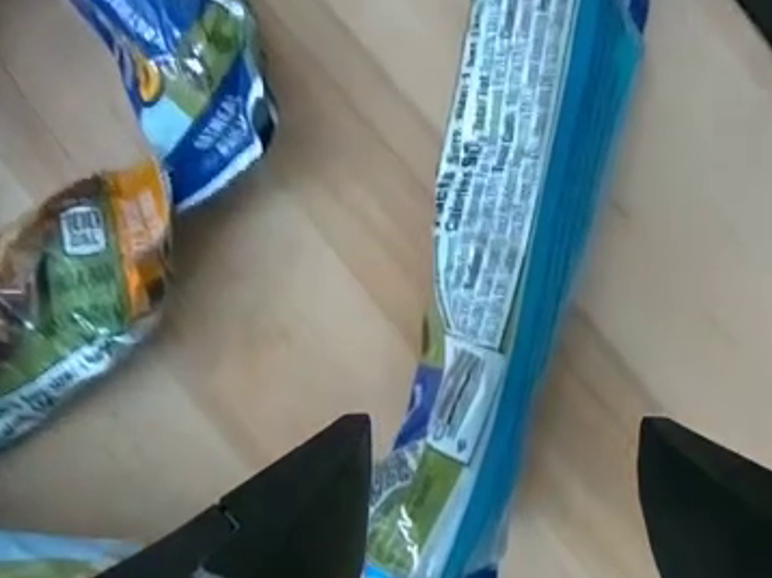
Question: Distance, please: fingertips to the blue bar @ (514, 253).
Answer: Approximately 3.3 cm.

